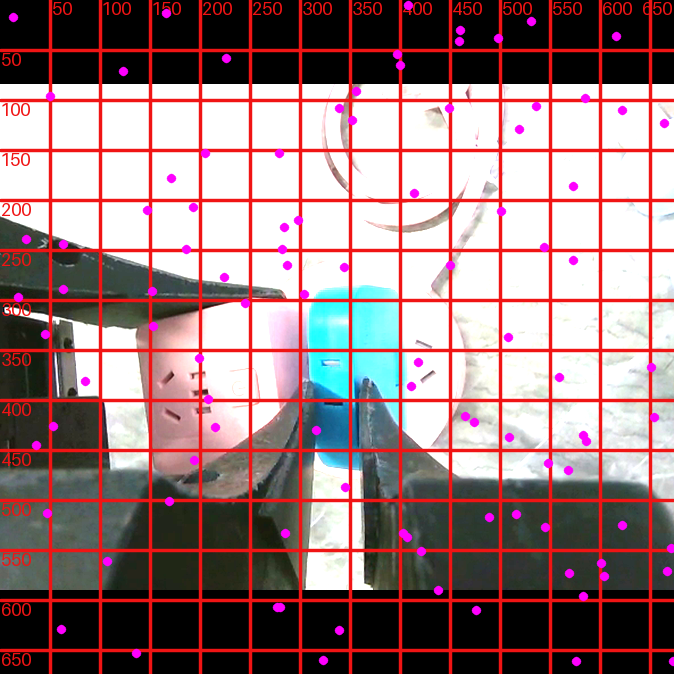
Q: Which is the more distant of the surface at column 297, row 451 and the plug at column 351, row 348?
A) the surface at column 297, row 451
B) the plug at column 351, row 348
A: B
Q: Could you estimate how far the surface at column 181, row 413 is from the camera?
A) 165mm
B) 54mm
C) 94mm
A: A
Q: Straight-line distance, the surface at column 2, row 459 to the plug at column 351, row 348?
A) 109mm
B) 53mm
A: A
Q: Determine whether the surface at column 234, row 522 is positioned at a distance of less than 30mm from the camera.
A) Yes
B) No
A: B
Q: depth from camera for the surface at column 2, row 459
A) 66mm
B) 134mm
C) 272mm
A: B
